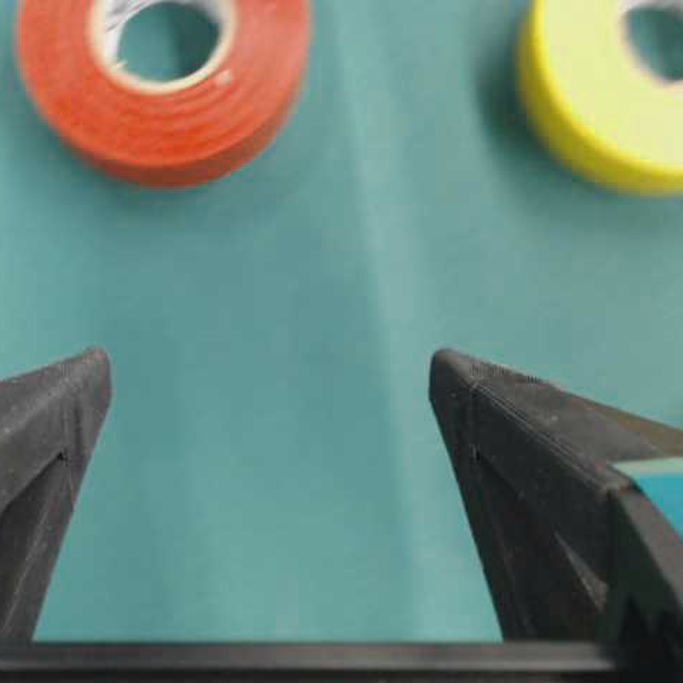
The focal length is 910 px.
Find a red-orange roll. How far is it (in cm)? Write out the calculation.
Position in the image: (175, 134)
Edge pixels: (30, 93), (296, 93)
Size in the image = 296 - 30 = 266 px
Physical size ~ 6.7 cm
Distance from the camera = focal length * physical size / size in the image = 910 * 6.7 / 266 = 22.9 cm
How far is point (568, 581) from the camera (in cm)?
12.3
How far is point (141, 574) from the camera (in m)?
0.228
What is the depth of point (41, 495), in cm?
14.0
